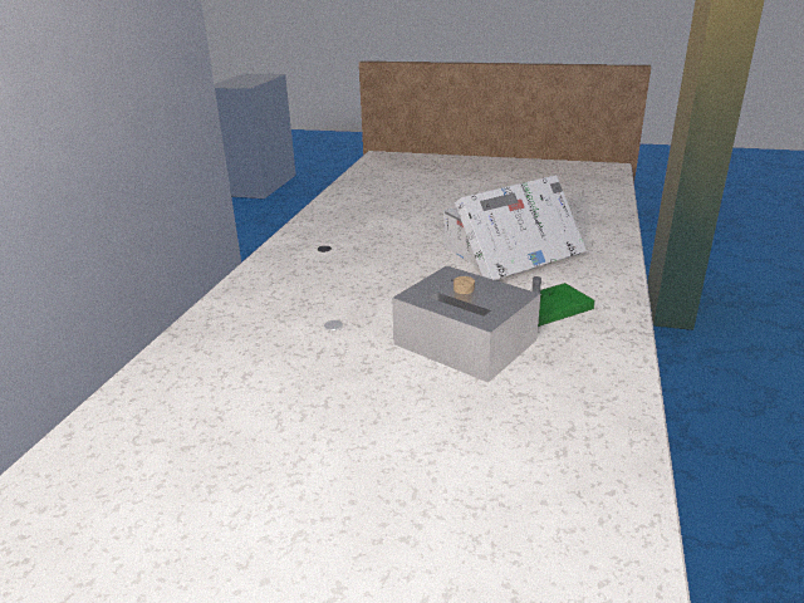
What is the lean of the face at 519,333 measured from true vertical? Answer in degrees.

0

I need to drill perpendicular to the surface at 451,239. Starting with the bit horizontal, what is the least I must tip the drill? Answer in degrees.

0

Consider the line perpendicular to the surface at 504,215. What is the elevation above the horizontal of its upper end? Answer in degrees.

38

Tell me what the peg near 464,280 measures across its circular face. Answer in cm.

2

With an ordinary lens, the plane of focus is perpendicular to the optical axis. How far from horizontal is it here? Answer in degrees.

62

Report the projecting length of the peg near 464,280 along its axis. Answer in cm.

1

